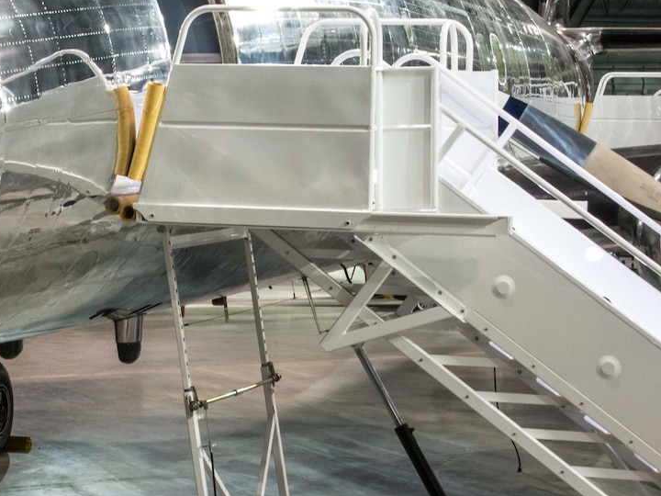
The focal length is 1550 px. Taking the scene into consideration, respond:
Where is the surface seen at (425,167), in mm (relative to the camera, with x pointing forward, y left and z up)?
(7278, -432, 372)

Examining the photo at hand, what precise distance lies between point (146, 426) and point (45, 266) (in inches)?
400

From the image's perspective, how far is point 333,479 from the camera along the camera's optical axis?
15.4 m

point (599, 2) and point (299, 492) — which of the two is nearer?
point (299, 492)

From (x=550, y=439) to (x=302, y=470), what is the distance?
8418 millimetres

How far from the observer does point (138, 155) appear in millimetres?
7664

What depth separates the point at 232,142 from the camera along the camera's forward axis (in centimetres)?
744

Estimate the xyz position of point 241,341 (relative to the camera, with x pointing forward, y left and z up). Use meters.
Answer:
(25.15, 1.44, -1.51)

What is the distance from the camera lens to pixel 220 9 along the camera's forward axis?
7.61 meters

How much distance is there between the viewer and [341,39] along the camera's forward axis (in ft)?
34.4

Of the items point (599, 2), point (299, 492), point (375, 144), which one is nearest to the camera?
point (375, 144)

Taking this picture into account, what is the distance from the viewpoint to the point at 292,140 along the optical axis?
24.1ft

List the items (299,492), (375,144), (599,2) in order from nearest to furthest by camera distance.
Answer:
(375,144)
(299,492)
(599,2)

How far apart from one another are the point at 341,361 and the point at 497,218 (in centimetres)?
1668

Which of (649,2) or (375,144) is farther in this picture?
(649,2)

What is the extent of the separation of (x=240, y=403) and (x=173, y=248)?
10984 millimetres

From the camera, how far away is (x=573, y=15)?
154ft

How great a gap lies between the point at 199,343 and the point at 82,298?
15989mm

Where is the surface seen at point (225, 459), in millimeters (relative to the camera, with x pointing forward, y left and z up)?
(15967, 1086, -2183)

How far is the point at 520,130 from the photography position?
7.91 meters

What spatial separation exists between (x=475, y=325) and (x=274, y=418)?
1.46 metres

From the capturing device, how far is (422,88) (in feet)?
24.1
